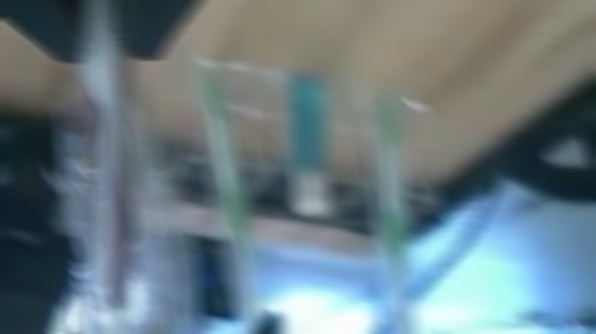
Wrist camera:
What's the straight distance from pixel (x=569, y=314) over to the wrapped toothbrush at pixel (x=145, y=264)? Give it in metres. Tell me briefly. Approximately 4.15 m.
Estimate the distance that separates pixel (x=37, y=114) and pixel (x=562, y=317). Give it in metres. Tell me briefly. I'd say 3.92 m.
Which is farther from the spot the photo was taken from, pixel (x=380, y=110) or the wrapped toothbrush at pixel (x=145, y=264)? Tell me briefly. I'd go with pixel (x=380, y=110).
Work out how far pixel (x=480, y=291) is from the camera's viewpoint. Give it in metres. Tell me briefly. The depth is 3.66 m.
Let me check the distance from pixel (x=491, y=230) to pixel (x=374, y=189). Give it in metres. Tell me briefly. Looks like 2.57 m.
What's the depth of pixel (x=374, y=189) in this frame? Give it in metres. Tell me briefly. Pixel (x=374, y=189) sits about 0.51 m away.
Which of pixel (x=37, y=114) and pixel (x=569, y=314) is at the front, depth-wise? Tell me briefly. That's pixel (x=37, y=114).
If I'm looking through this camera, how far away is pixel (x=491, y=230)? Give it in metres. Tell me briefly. About 2.96 m.
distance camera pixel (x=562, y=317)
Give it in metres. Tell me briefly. About 4.02 m from the camera.
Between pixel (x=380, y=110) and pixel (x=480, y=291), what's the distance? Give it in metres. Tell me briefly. About 3.31 m.
